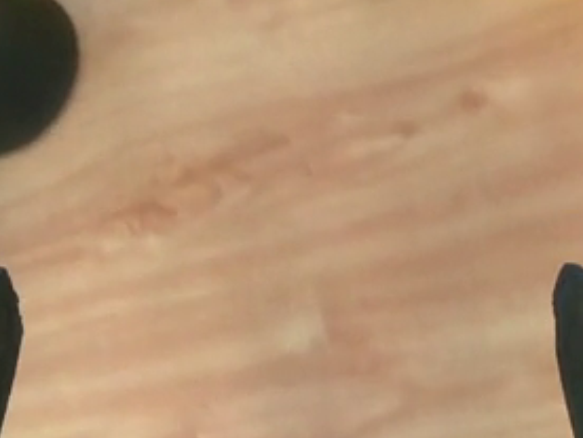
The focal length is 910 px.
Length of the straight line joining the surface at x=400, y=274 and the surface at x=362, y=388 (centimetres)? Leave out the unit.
4.7
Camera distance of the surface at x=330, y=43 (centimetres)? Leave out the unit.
39.4
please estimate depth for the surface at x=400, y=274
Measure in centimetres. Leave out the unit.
36.4
